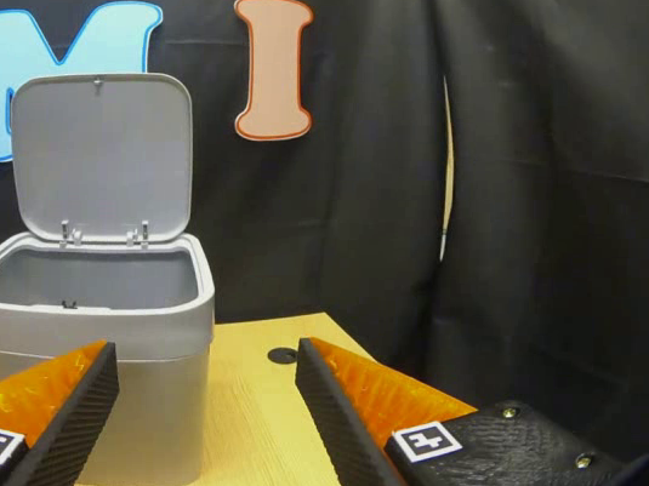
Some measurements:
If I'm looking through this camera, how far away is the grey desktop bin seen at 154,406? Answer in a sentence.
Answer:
It's 245 mm away.
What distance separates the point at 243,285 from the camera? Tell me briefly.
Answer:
Around 730 mm.
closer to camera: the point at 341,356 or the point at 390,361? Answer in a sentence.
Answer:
Pretty sure it's the point at 341,356.
